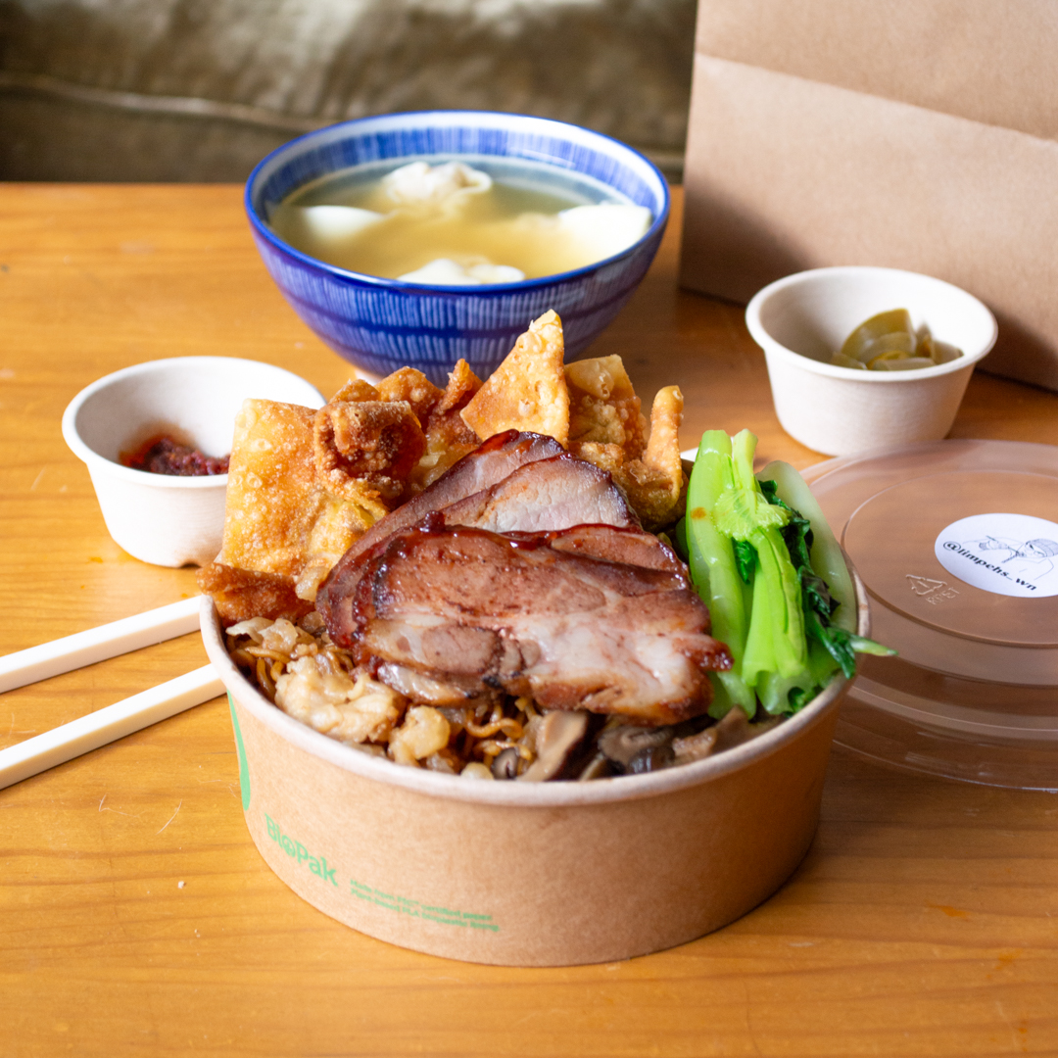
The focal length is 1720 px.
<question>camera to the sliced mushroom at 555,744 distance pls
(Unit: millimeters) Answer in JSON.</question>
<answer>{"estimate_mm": 354}</answer>
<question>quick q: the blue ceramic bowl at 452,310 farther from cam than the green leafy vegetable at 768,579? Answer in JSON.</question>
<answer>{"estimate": true}</answer>
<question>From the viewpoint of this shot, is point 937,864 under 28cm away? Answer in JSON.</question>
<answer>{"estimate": false}</answer>
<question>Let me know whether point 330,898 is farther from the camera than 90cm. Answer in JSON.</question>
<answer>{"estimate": false}</answer>
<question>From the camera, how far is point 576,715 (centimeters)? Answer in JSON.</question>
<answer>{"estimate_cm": 35.7}</answer>
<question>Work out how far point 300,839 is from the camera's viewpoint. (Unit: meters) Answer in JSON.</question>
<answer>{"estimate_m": 0.379}</answer>
